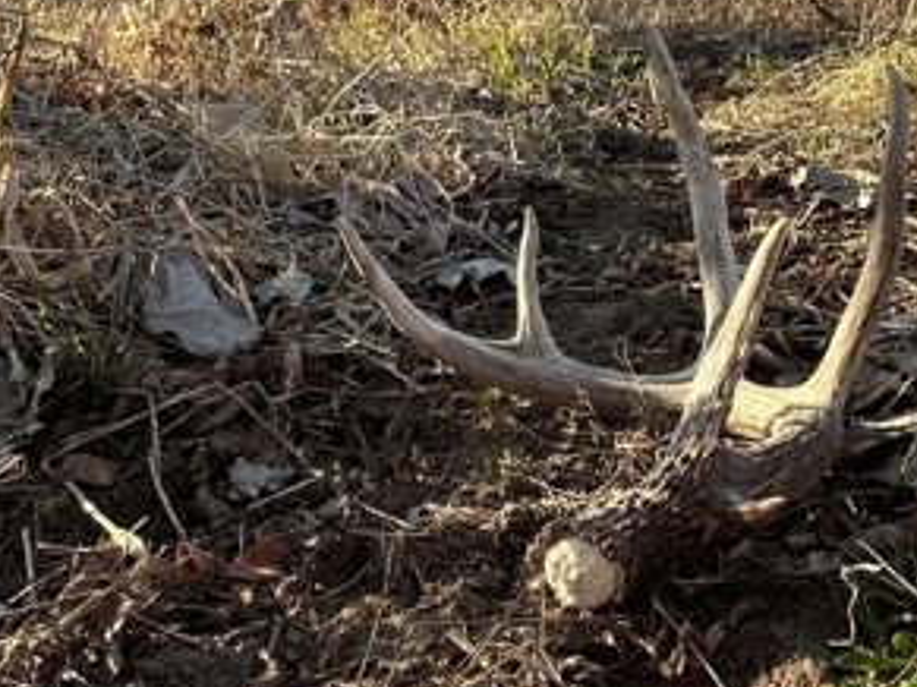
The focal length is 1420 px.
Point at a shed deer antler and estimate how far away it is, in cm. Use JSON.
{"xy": [707, 401], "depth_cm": 75.5}
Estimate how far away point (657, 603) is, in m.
0.724
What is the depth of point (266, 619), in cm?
76.0
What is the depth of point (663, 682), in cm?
69.2
